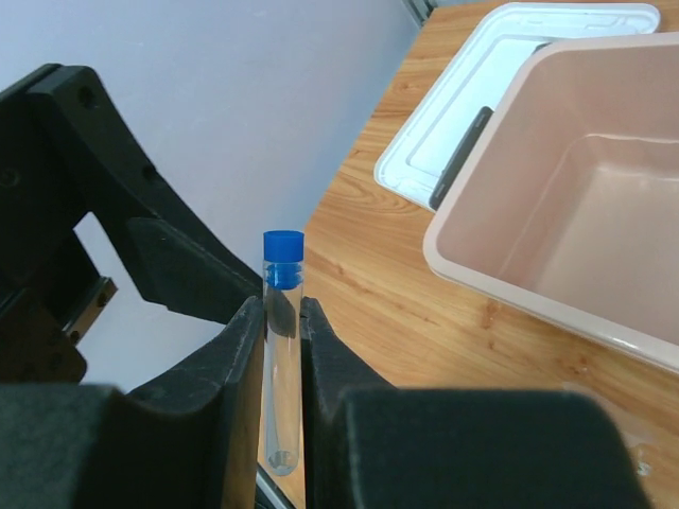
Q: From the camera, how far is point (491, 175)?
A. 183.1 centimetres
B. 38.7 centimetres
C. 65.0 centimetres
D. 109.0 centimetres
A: B
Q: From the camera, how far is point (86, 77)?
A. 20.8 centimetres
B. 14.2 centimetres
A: B
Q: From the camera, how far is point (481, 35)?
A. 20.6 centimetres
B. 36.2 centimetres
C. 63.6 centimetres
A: C
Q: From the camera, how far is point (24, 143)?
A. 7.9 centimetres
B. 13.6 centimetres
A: B
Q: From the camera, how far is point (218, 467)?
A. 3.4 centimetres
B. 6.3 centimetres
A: B
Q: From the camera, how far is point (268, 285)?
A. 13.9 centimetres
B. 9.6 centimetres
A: A
